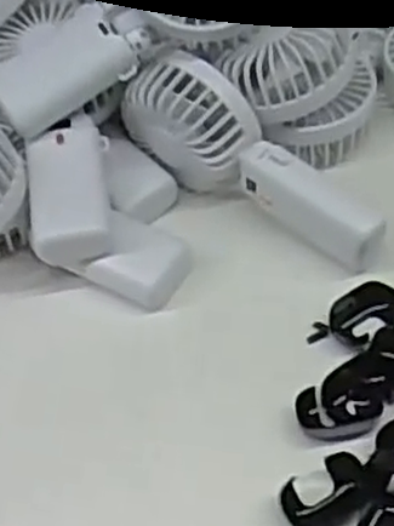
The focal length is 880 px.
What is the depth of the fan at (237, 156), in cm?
51.9
